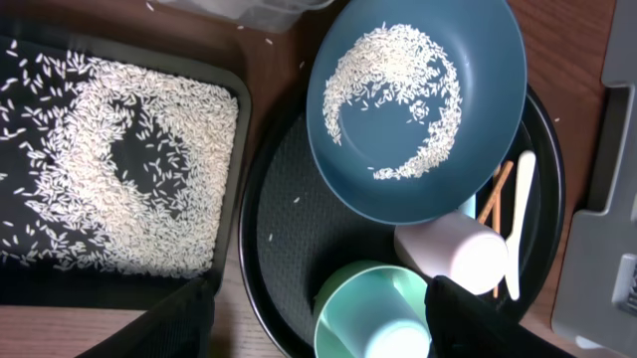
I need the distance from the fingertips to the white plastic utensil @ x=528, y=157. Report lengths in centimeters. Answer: 34.7 centimetres
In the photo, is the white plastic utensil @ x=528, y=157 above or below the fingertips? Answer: above
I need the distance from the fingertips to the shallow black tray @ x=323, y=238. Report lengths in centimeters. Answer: 21.1 centimetres
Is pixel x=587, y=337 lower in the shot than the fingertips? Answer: yes
